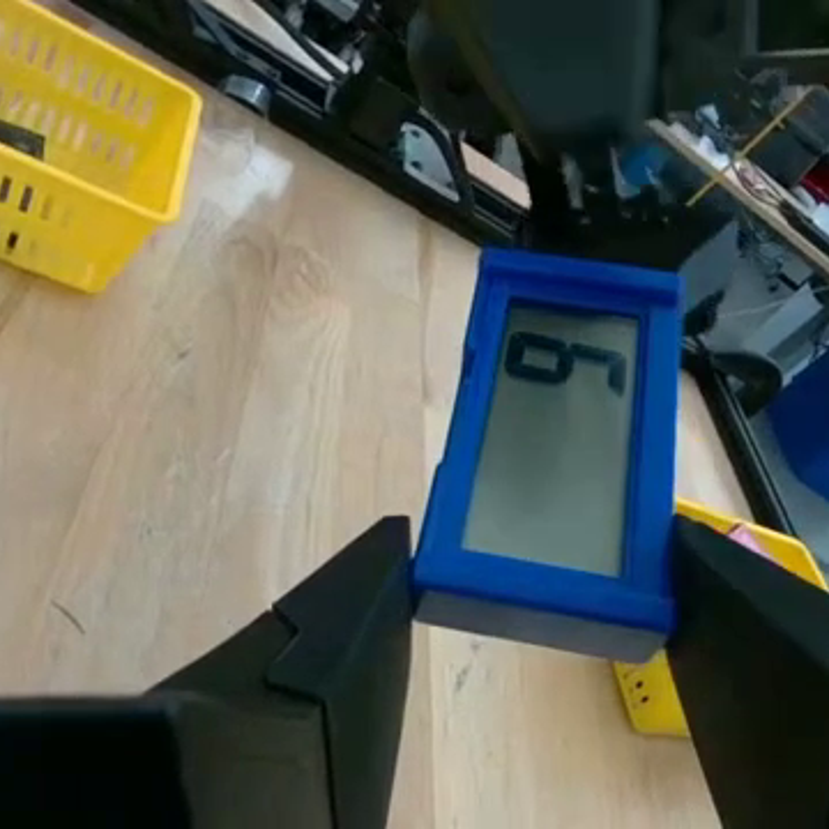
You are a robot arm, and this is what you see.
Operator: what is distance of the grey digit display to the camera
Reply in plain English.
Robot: The grey digit display has a depth from the camera of 100 mm.
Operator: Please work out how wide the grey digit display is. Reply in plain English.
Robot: The grey digit display is approximately 21 mm in width.
